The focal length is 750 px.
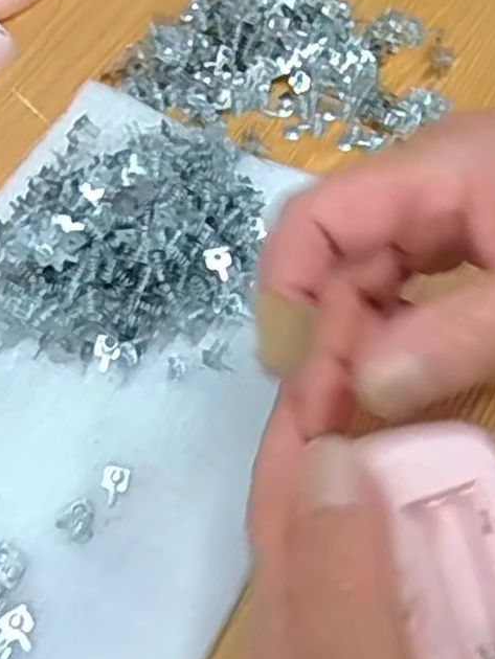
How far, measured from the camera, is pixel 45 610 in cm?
27.2

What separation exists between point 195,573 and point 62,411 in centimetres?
8.3

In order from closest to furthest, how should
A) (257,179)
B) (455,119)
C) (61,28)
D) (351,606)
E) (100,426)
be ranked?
1. (351,606)
2. (455,119)
3. (100,426)
4. (257,179)
5. (61,28)

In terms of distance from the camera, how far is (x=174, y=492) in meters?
0.287

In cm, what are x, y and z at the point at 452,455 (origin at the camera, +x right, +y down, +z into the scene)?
(5.5, 3.4, 20.4)

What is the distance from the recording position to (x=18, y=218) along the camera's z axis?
337 millimetres

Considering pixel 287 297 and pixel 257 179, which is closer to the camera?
pixel 287 297

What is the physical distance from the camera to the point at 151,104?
379 millimetres

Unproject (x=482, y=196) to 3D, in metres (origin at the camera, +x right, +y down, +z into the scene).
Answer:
(0.060, -0.034, 0.191)

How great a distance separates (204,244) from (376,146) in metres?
0.110

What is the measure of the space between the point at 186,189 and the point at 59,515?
0.462ft

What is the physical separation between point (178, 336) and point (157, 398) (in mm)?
26

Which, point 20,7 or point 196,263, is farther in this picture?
point 20,7

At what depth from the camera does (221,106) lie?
1.224ft

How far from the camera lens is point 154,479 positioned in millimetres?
289

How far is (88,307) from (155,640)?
128 mm

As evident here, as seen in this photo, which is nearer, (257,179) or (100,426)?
(100,426)

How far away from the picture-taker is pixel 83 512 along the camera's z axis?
0.937 ft

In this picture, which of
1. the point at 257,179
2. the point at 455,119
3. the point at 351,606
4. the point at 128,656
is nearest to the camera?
the point at 351,606

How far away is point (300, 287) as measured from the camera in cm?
19.9

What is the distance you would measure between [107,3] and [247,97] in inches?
4.71

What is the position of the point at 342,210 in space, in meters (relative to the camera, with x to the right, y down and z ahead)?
(0.025, -0.031, 0.194)

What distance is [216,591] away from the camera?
27.3cm
